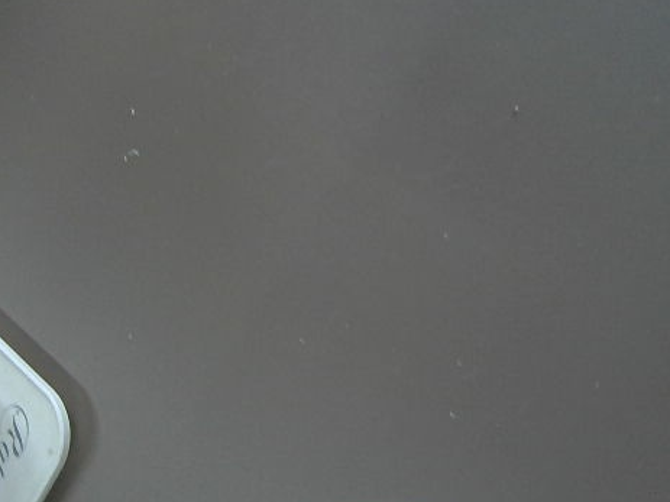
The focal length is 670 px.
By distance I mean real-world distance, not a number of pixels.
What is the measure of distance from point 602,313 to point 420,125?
12.8 cm

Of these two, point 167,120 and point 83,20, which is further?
point 83,20

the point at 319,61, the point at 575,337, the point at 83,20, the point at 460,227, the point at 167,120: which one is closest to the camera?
the point at 575,337

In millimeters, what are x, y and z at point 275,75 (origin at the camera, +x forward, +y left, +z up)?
(384, 34, 100)

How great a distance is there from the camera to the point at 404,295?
0.345 meters

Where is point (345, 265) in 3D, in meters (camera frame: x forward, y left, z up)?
(0.358, -0.005, -0.008)

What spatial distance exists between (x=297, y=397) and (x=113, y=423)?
0.122 m

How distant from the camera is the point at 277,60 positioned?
1.263 feet

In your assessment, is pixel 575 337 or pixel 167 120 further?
pixel 167 120

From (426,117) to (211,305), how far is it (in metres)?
0.158

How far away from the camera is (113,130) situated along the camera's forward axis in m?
0.420

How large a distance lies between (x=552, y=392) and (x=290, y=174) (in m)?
0.177

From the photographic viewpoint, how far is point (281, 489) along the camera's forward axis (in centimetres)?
35.6

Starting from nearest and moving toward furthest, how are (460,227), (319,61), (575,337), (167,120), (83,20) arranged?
(575,337) < (460,227) < (319,61) < (167,120) < (83,20)

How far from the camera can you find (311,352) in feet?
1.178

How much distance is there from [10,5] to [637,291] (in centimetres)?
43.5

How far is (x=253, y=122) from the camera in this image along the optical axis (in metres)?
0.386

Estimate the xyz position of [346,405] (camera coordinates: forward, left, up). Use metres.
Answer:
(0.349, -0.006, -0.081)

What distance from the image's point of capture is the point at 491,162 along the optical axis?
33.7cm

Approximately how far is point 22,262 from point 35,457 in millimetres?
125

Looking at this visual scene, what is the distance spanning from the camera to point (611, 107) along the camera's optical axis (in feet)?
1.052

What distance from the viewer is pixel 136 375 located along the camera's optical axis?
0.396 meters

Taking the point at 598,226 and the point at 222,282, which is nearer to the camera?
the point at 598,226
